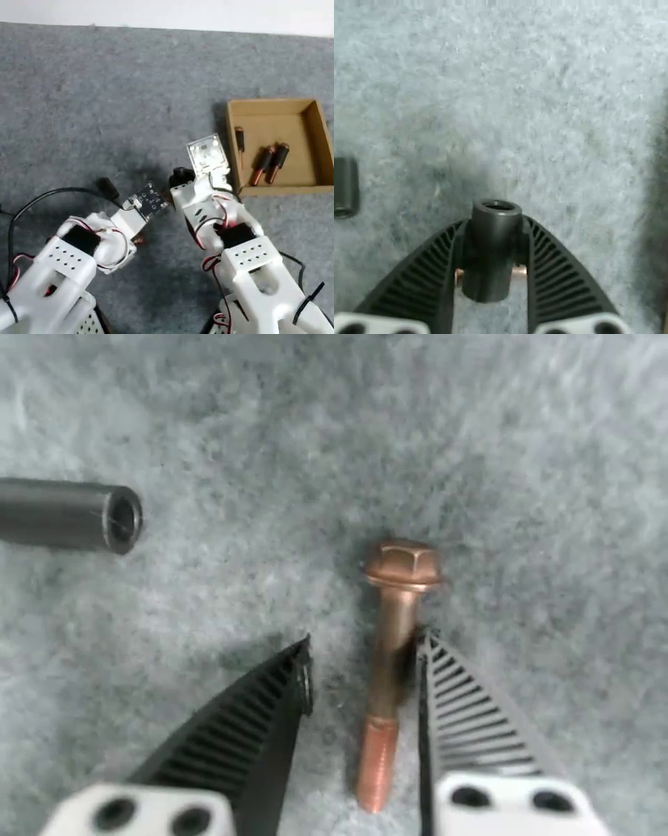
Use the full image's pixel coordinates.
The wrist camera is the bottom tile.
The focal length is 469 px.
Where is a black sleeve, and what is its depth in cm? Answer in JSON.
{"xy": [68, 514], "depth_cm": 12.1}
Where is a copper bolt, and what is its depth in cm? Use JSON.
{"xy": [393, 647], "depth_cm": 11.8}
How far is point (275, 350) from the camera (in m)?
0.12
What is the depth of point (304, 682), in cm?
12.3
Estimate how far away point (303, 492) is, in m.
0.12
